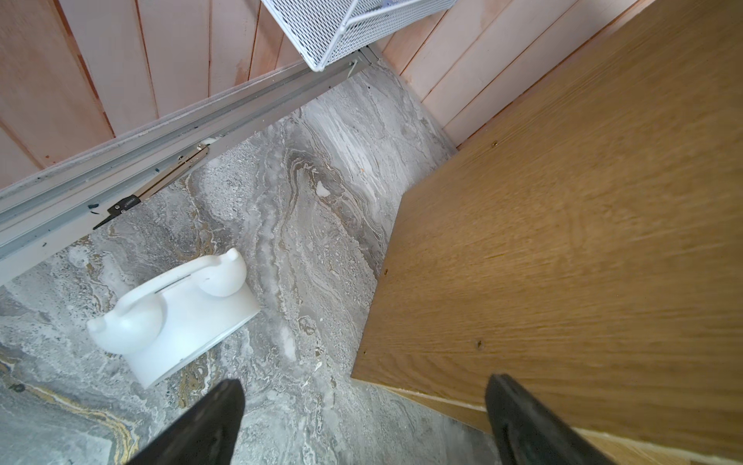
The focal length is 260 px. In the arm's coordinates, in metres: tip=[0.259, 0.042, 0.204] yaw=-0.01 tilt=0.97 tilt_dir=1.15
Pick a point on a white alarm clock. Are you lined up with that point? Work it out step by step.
White alarm clock: pixel (173, 318)
Going straight down, the gripper lands at: (265, 365)
Error right in the image: about -0.073 m
Error up in the image: about 0.028 m
Image right, in the arm's axes = (cos(yaw), sin(yaw)) = (cos(-0.01), sin(-0.01)) = (1.000, -0.010)
Image up, in the arm's axes = (-sin(yaw), cos(yaw)) = (0.010, 1.000)
Move = error right * image right + error up * image up = -0.073 * (1.000, -0.010) + 0.028 * (0.010, 1.000) = (-0.073, 0.029) m
New position = tip + move = (0.259, 0.042) + (-0.073, 0.029) = (0.186, 0.071) m
Length of the move = sqrt((-0.073)^2 + 0.029^2) = 0.079 m
Lined up (within 0.02 m)? 0.079 >= 0.02, so no
